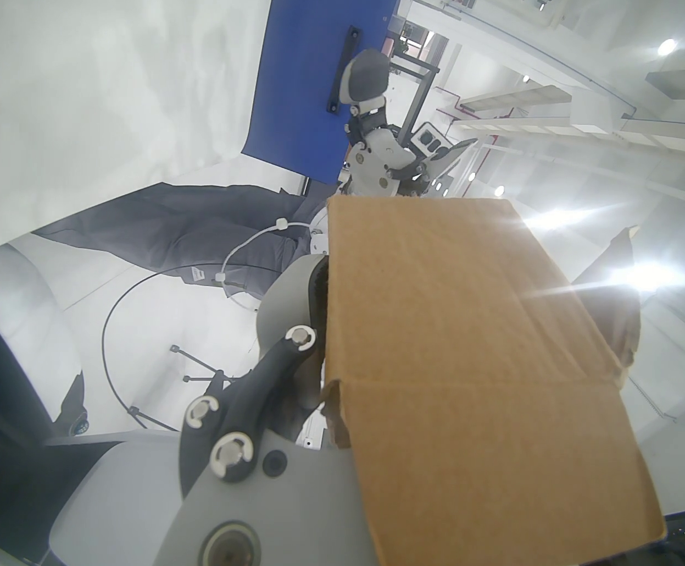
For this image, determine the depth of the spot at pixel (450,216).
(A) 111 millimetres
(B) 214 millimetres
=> A
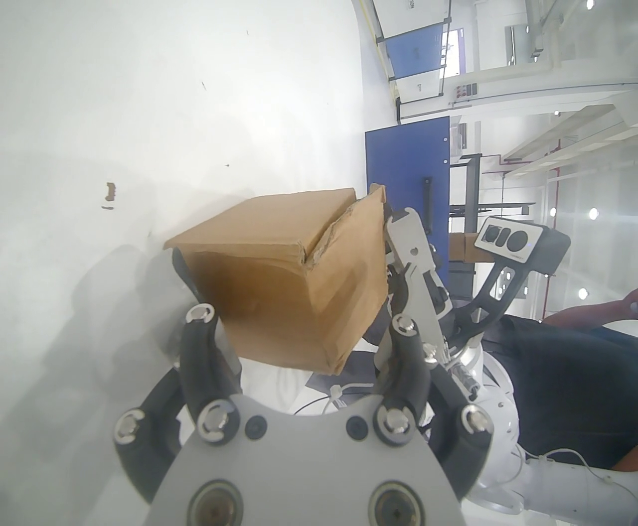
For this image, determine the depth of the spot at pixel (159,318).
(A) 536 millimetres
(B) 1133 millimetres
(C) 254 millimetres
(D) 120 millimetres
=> D
